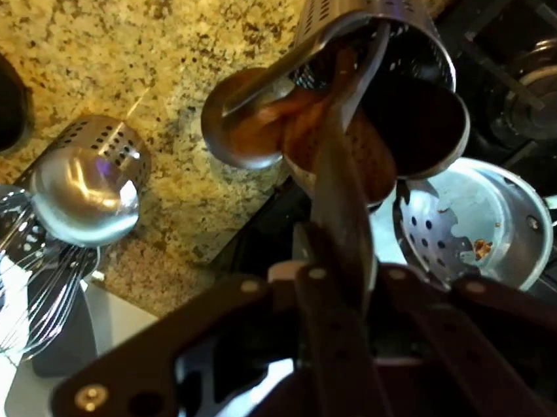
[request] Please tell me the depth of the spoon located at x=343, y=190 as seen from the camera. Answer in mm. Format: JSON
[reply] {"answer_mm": 143}
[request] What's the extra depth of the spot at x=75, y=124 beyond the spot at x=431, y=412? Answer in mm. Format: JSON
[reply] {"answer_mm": 476}
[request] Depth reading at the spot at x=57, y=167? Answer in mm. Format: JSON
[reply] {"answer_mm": 378}
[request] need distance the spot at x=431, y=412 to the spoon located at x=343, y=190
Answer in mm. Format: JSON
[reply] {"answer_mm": 71}
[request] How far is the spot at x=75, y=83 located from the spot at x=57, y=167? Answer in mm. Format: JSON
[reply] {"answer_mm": 228}
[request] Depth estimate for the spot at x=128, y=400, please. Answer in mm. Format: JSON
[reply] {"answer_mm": 82}
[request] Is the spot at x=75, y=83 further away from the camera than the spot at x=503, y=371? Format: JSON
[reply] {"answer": true}
